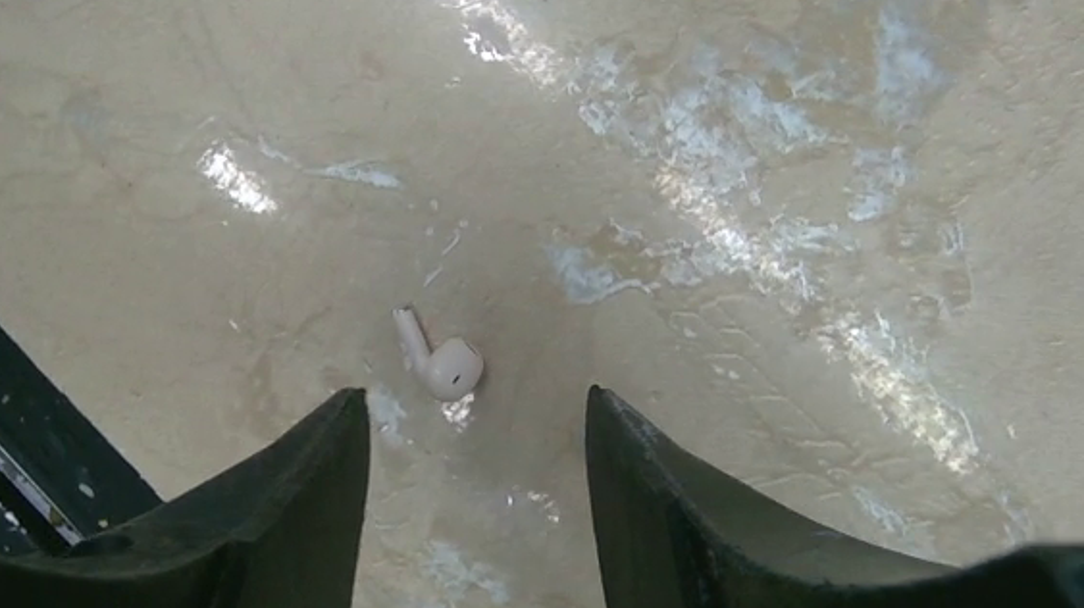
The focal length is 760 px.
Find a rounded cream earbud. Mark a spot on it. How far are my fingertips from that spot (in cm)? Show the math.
Where the fingertips would meet: pixel (475, 405), depth ≈ 14.9 cm
Rounded cream earbud: pixel (453, 368), depth ≈ 21.7 cm
Ahead = object depth − fingertip depth = 21.7 − 14.9 = 6.8 cm
Right of the fingertips ≈ -0.7 cm
Down from the fingertips ≈ -0.2 cm
Straight-line distance = √(ahead² + right² + down²) = √(6.8² + (-0.7)² + (-0.2)²) = 6.8 cm
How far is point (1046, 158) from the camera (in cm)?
19.3
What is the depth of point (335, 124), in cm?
22.4
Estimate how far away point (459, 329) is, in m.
0.22
